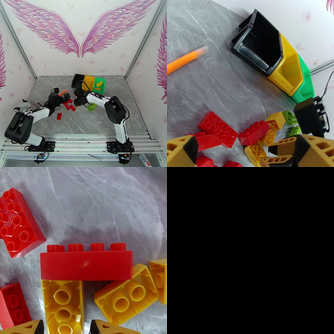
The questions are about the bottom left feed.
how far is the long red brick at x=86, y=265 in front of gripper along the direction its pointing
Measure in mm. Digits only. 15
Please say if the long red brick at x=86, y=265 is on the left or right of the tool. right
